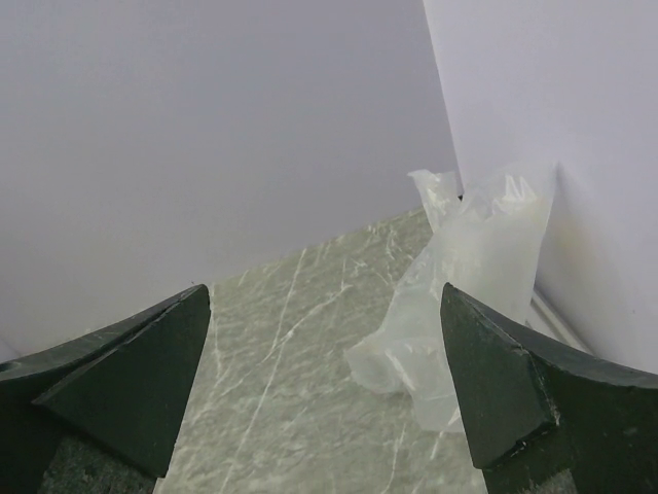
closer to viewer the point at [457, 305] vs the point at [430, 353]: the point at [457, 305]
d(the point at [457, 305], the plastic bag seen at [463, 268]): 0.32 m
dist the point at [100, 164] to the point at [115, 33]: 0.25 m
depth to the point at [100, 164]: 0.81 m
